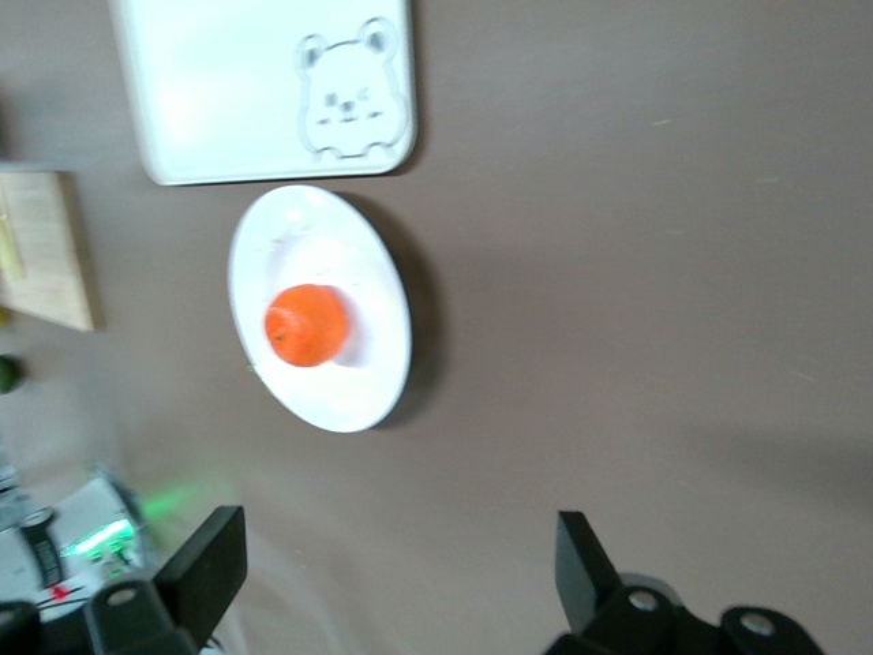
Query: How wide is the orange, so I know how far to open the claw?
A. 72 mm
B. 33 mm
C. 15 mm
Result: A. 72 mm
Query: How far away from the viewer does the plate at (302,235) sit?
A. 304 mm
B. 488 mm
C. 785 mm
Result: B. 488 mm
